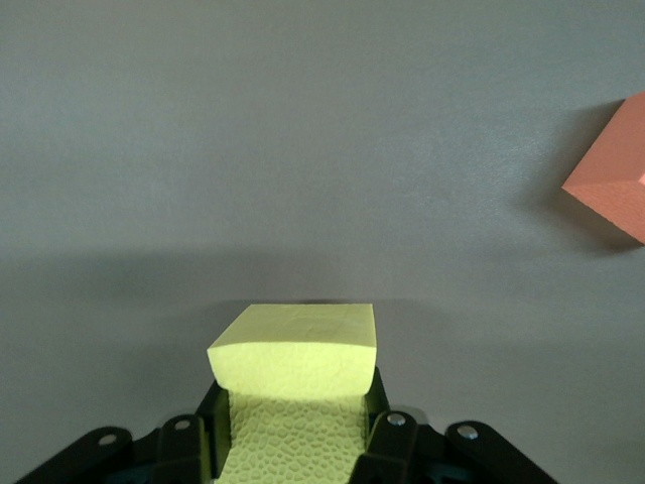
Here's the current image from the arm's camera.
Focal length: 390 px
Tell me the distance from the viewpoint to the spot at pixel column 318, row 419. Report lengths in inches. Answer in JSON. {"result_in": 5.0}
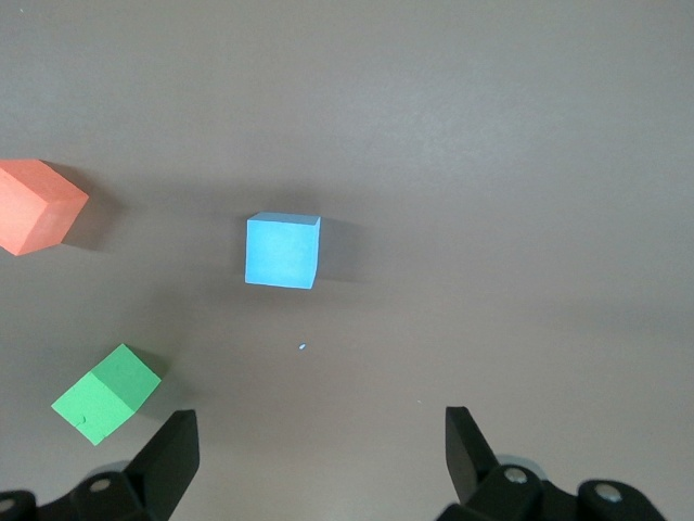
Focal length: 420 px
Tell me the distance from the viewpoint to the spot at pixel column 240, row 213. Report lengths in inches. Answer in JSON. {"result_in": 16.6}
